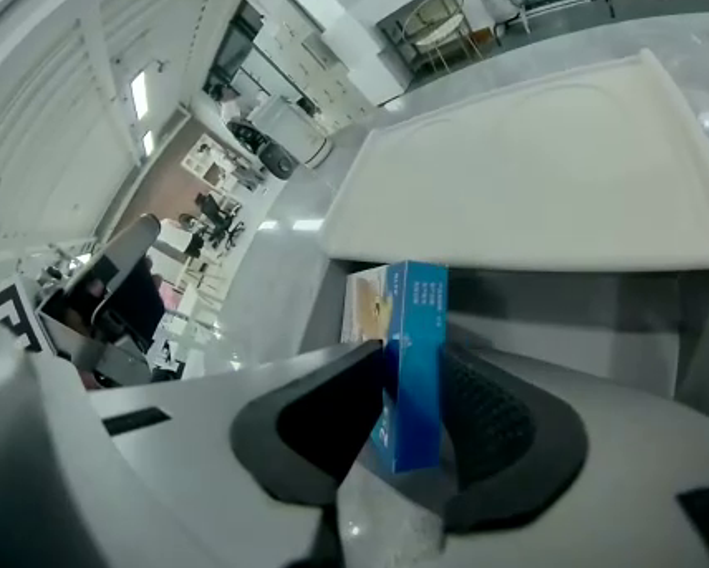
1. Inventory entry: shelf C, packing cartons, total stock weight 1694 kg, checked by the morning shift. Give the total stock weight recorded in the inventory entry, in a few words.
1694 kg
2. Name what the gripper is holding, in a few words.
A blue box.
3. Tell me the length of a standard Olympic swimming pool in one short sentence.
A standard Olympic swimming pool is 50 metres long.
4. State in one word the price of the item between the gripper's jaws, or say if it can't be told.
Unknown
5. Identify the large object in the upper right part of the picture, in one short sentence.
It is a broad, flat, off-white panel with a raised rim, like a tray or lid.
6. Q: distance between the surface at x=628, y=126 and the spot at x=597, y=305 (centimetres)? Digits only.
10.0
